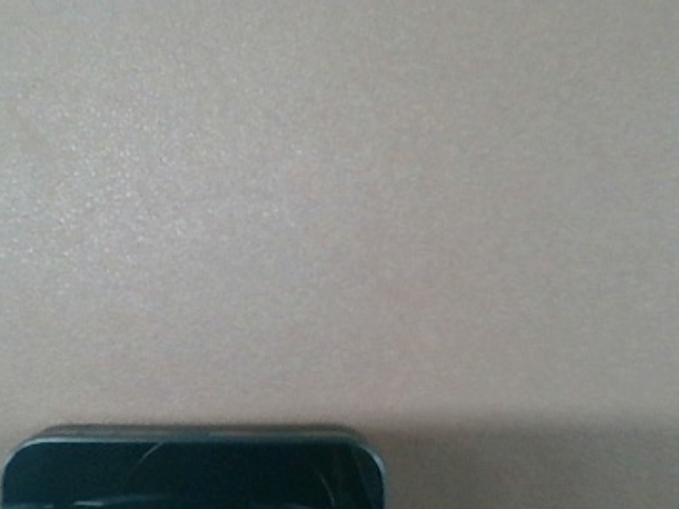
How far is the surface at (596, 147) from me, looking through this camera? 15.8 cm.
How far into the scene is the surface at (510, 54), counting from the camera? 15.9 cm.
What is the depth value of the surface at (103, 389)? 14.7 cm.
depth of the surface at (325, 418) 14.9 cm.
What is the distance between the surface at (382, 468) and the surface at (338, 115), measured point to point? 7.1 cm.
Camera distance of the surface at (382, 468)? 13.5 cm.
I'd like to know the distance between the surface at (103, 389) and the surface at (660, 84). 13.0 cm.
